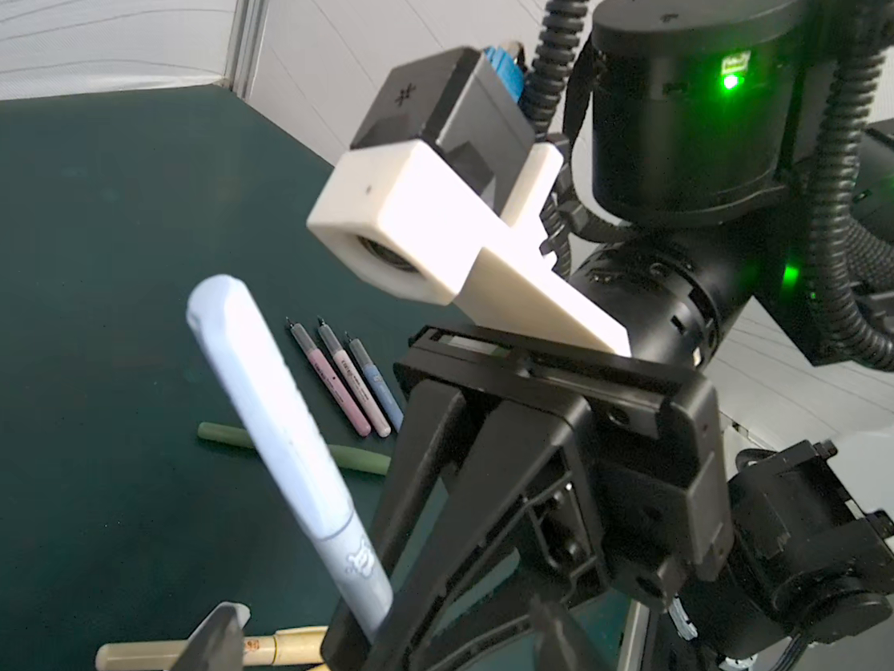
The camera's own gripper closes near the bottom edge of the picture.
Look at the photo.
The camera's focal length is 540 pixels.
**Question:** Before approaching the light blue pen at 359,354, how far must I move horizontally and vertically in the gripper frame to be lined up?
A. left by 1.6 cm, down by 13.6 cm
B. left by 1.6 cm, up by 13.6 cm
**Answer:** A

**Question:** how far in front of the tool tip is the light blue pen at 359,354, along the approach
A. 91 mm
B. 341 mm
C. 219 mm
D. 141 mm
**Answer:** B

